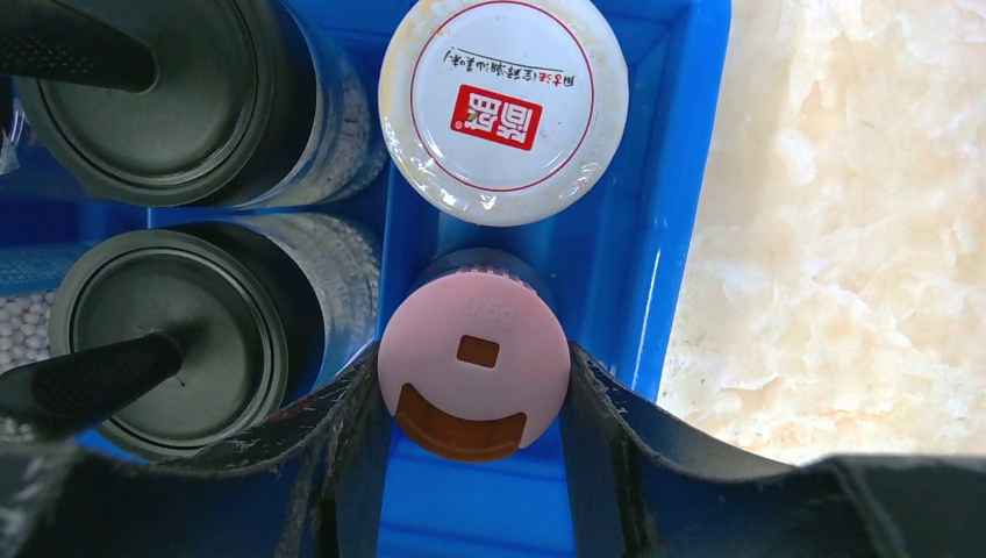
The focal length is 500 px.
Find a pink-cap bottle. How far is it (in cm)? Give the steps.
Pixel: (473, 363)
Endpoints: (404, 302), (554, 418)
Size in pixels = √((554 − 404)² + (418 − 302)²) = 190 px
True size ≈ 4.5 cm
Depth = focal length × true size ÷ size in pixels = 500 × 4.5 ÷ 190 = 11.8 cm
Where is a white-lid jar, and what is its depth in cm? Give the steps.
Pixel: (505, 90)
Endpoints: (380, 112), (626, 112)
Size in pixels = 626 − 380 = 246 px
True size ≈ 6.0 cm
Depth = focal length × true size ÷ size in pixels = 500 × 6.0 ÷ 246 = 12.2 cm
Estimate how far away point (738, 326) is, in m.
0.229
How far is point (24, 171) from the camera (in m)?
0.150
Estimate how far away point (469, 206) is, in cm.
12.7
